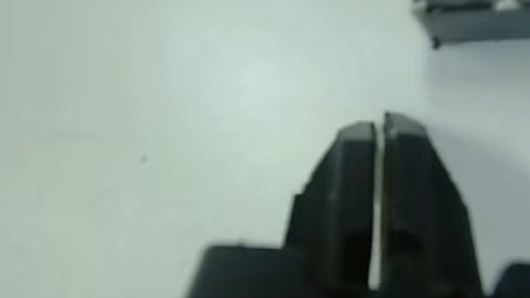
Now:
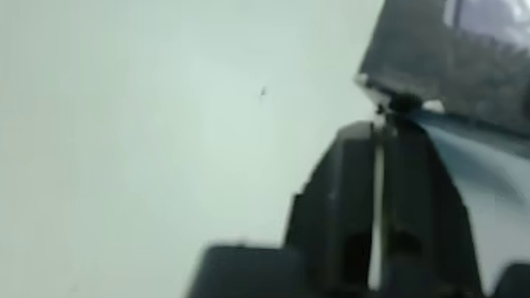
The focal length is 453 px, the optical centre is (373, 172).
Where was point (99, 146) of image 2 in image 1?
[152, 4]
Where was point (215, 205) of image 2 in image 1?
[275, 44]
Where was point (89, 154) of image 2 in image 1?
[144, 13]
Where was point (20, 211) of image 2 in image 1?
[84, 80]
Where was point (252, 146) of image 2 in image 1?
out of view
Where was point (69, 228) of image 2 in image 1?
[134, 89]
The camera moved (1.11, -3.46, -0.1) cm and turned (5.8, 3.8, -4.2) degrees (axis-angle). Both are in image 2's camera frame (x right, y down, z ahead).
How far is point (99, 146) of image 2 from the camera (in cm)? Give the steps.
Match in image 1: (152, 4)
Lens distortion: small
With the camera's turn undone = (152, 4) rotated by (-5.8, -3.8, 4.2) degrees = (133, 33)
Parallax in y = 33 - 146 = -113 px
Pixels from centre = 33 - 172 = -139 px
Depth = (focal length · move down - pixels from centre · move ahead) / parallax = (453 · (-3.46) - (-139) · (-0.1)) / (-113) = (-1567.38 - 13.9) / (-113) = -1581.28 / (-113) = 14.0 cm
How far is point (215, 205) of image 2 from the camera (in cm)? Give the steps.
Match in image 1: (275, 44)
Lens distortion: small
With the camera's turn undone = (275, 44) rotated by (-5.8, -3.8, 4.2) degrees = (254, 83)
Parallax in y = 83 - 205 = -122 px
Pixels from centre = 83 - 172 = -89 px
Depth = (focal length · move down - pixels from centre · move ahead) / parallax = (453 · (-3.46) - (-89) · (-0.1)) / (-122) = (-1567.38 - 8.9) / (-122) = -1576.28 / (-122) = 12.9 cm
